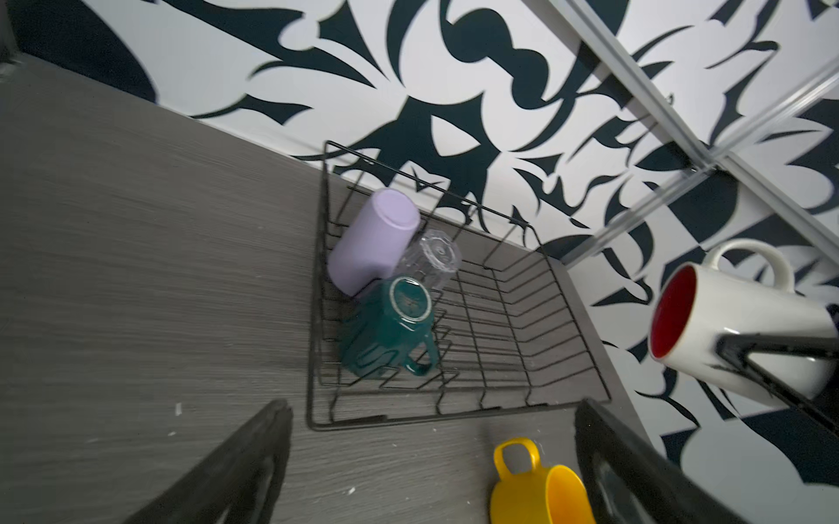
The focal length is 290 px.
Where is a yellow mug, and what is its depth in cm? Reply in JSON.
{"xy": [540, 495], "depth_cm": 31.3}
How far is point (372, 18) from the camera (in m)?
0.42
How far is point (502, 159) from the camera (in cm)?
64.0
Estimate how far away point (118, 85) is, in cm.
41.9
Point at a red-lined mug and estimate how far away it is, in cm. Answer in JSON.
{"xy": [709, 304], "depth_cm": 21.4}
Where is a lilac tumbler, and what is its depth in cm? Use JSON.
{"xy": [365, 255], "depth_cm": 34.9}
